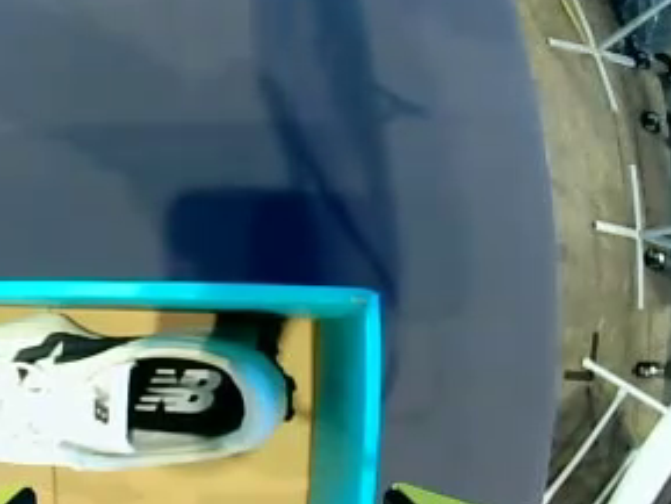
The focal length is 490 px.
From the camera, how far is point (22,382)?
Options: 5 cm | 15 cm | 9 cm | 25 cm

25 cm

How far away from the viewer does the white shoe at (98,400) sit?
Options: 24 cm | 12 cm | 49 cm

24 cm

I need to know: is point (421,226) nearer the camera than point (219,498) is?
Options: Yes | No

No

